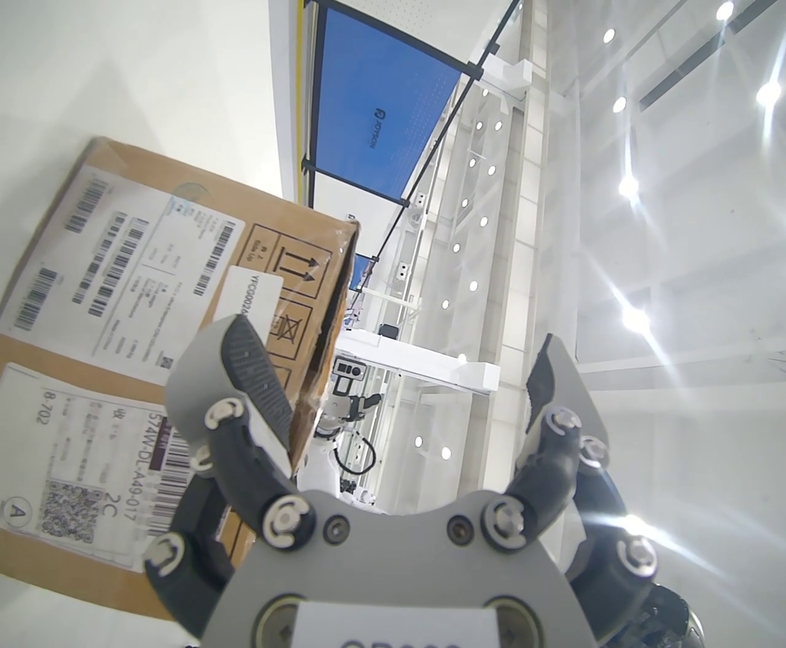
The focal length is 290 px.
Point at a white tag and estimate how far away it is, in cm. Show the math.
Pixel: (105, 311)
Endpoints: (82, 361), (159, 190)
Apparent size = sqrt((159 - 82)^2 + (361 - 190)^2) = 188 px
True size: about 9.2 cm
Depth = focal length * true size / apparent size = 290 * 9.2 / 188 = 14.2 cm
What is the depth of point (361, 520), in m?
0.062
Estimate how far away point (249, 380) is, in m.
0.094
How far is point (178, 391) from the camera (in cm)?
8.2
